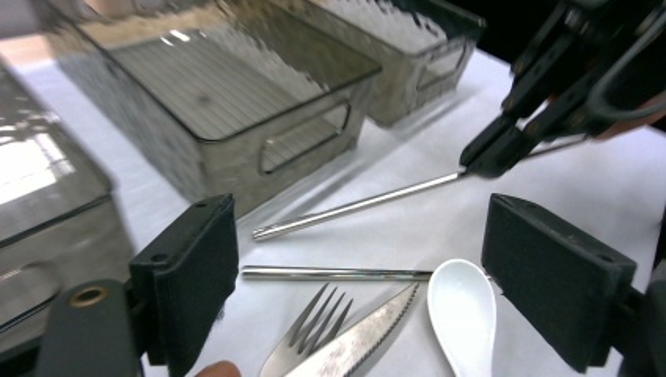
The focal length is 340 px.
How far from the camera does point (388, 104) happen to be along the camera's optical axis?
0.31m

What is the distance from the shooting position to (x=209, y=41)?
0.38m

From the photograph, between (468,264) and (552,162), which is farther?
(552,162)

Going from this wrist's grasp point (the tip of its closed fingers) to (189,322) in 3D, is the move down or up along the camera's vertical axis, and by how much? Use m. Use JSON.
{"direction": "down", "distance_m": 0.021}

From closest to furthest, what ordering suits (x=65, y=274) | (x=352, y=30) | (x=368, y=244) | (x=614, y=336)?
(x=614, y=336)
(x=65, y=274)
(x=368, y=244)
(x=352, y=30)

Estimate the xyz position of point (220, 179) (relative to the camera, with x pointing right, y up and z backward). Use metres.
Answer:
(-0.062, 0.005, -0.190)

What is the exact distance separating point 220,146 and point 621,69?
0.19m

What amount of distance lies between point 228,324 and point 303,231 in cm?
7.6

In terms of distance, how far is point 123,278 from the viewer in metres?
0.18

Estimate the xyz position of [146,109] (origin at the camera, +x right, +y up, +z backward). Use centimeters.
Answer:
(-10.8, 4.6, -19.8)

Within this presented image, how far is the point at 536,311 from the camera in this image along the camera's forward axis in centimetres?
7.9

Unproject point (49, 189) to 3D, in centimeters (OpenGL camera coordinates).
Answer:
(-18.3, -0.1, -21.9)

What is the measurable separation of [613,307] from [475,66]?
0.47m

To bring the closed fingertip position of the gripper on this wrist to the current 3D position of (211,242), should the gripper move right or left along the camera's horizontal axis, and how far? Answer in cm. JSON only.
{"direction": "left", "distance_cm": 3.9}

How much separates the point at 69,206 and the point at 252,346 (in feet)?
0.48

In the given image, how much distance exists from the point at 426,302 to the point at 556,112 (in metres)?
0.13

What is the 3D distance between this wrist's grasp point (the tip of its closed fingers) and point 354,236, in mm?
129

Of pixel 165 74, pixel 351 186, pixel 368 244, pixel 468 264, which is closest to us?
pixel 468 264

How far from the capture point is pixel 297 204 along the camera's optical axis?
24.8 cm

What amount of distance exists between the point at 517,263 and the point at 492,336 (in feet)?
0.44

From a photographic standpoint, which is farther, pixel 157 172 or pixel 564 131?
pixel 157 172

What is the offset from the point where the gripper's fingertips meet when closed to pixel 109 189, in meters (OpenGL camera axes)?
(-0.103, 0.006, -0.028)

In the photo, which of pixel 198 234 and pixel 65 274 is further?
pixel 65 274

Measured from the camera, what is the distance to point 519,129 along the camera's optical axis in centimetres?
20.1

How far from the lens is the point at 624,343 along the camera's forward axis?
6.2 cm

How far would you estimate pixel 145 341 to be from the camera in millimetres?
64

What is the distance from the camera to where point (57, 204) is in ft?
0.70
